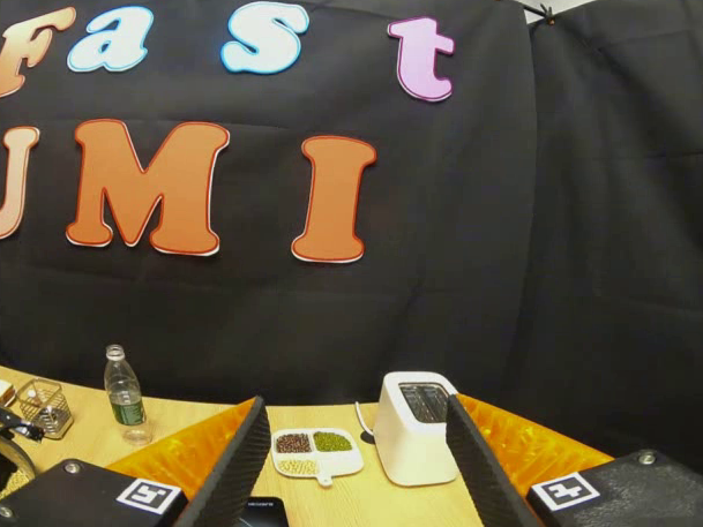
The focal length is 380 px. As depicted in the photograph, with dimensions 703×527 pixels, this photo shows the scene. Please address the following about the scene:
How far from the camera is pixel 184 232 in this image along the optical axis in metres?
0.67

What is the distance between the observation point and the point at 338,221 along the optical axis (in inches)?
29.78

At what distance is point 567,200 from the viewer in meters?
0.85

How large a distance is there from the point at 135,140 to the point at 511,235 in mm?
911

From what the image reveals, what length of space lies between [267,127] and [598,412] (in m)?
1.08

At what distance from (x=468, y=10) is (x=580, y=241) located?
793 mm

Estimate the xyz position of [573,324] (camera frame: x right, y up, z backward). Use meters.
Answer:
(0.562, -0.186, -0.817)

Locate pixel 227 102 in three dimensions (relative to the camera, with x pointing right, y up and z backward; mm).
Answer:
(-252, 366, -655)

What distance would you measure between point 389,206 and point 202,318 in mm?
476

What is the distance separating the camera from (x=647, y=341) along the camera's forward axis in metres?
0.64

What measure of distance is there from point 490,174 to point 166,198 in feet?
2.42

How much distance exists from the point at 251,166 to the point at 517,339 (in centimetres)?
85.0

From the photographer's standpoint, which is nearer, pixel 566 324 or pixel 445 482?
pixel 445 482

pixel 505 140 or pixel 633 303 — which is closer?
pixel 633 303

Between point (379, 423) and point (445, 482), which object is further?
point (379, 423)

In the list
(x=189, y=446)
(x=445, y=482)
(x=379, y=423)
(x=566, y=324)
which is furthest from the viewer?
(x=566, y=324)

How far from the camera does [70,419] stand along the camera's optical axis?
1.703ft

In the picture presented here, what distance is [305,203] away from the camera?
734 mm

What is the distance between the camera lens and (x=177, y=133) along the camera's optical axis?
2.083 feet

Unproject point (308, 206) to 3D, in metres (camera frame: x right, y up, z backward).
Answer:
(-0.086, 0.128, -0.735)

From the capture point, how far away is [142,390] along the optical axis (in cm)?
69.5

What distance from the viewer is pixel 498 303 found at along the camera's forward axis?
0.91 m

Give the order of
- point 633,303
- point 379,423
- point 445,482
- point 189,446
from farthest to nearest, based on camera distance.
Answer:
point 633,303
point 379,423
point 445,482
point 189,446
